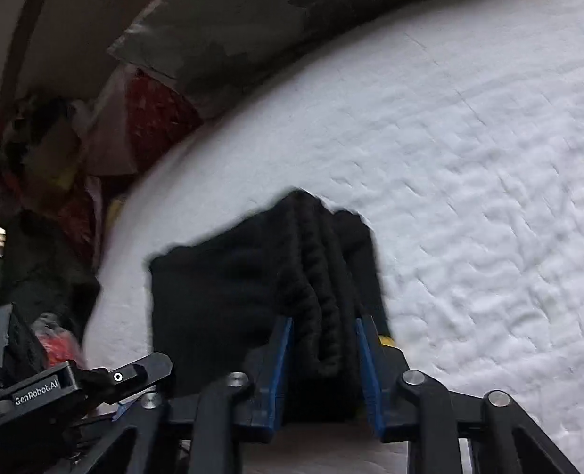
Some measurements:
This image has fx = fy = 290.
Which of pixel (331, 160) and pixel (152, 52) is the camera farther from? Pixel (152, 52).
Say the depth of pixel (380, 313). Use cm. 14.2 cm.
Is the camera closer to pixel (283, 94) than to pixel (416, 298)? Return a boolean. False
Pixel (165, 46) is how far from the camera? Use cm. 37.0 cm.
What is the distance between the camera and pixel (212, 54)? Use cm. 39.4 cm.
